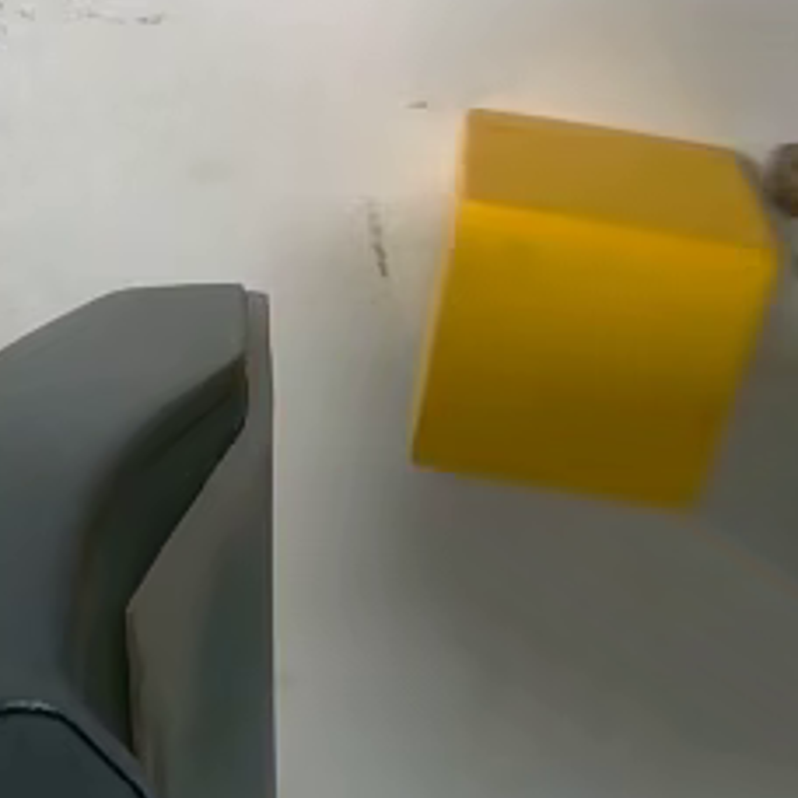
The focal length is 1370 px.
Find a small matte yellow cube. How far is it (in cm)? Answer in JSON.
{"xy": [607, 278], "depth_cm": 17.4}
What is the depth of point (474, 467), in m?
0.193
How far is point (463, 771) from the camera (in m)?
0.276
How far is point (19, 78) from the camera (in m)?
0.213
